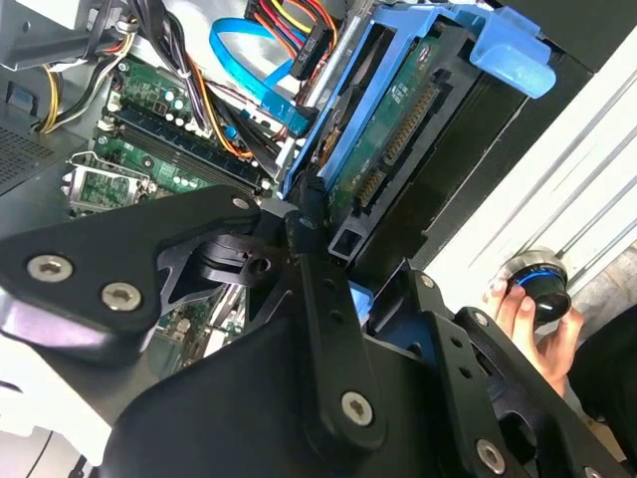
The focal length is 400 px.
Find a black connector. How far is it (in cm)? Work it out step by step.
Location: (317, 44)
Edge pixels: (297, 78), (326, 26)
Span in the image = √((326 - 297)² + (78 - 26)²) = 60 px
Actual span ≈ 2.4 cm
Depth = focal length × actual span / span in the image = 400 × 2.4 / 60 = 16.0 cm
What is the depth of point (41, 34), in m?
0.220
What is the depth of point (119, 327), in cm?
6.1
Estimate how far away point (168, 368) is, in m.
0.422
